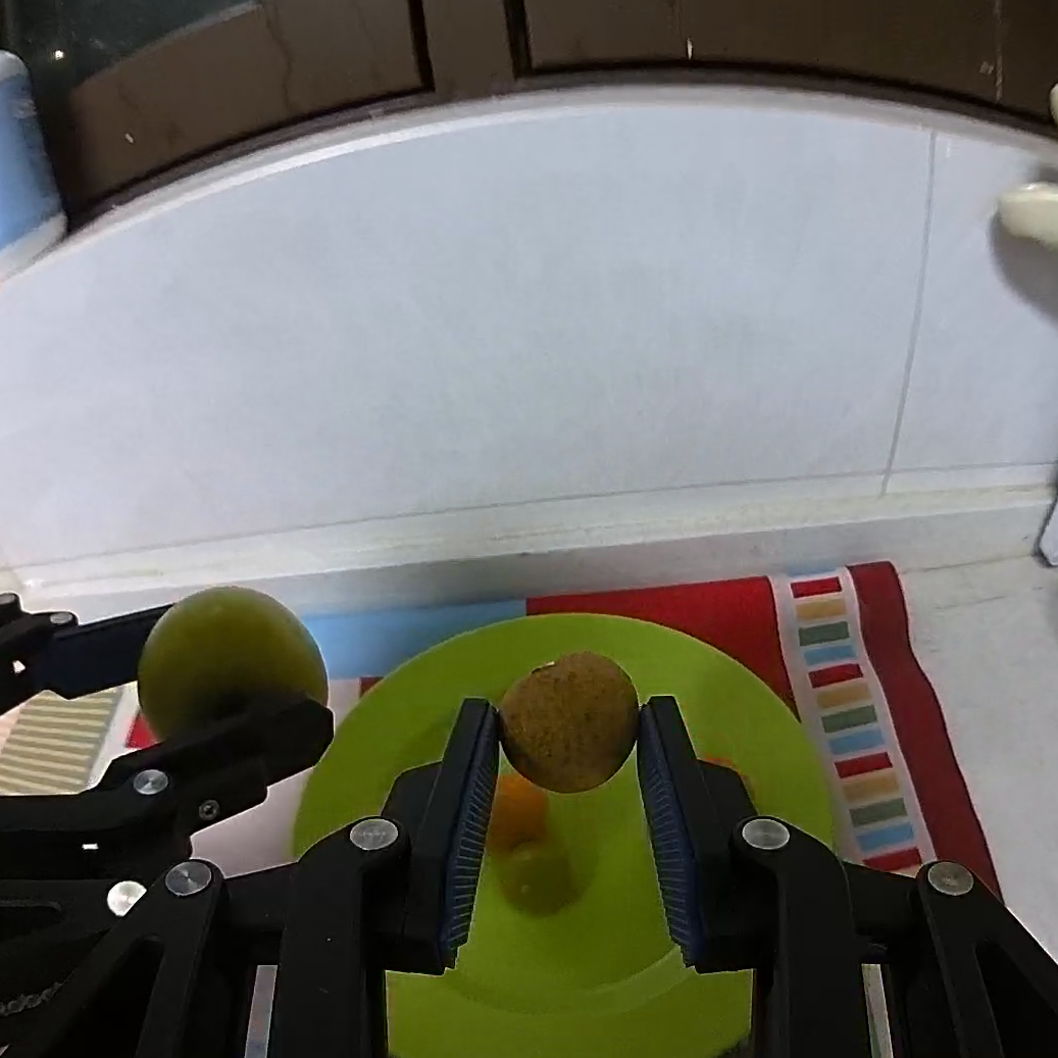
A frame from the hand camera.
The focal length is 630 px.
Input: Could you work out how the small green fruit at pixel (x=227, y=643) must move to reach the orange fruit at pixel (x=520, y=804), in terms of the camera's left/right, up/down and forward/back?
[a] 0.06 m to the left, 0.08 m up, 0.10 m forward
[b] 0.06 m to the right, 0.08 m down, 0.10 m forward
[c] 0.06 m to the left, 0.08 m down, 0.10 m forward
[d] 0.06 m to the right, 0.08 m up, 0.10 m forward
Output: b
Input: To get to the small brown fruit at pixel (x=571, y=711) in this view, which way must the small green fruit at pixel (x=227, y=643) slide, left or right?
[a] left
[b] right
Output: b
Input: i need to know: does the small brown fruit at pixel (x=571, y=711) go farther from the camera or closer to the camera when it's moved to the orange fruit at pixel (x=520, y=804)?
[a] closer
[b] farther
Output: b
